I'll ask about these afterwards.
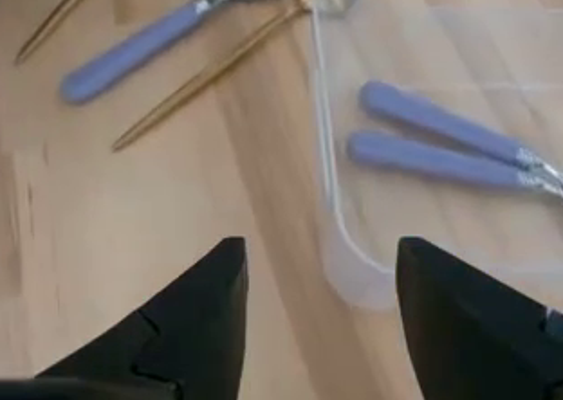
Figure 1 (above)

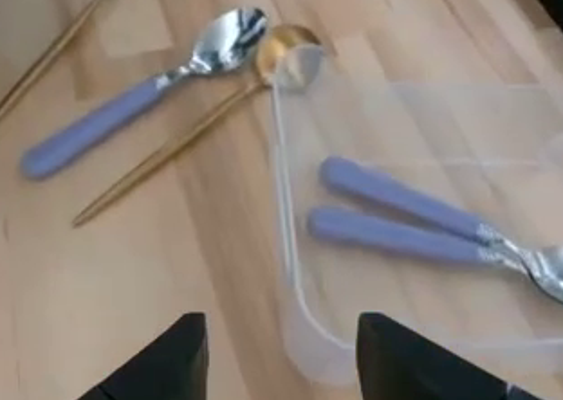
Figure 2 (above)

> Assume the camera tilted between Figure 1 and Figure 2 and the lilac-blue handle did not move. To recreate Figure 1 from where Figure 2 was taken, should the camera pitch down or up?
Down.
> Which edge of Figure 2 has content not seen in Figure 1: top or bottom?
Top.
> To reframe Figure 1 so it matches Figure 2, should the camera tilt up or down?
Up.
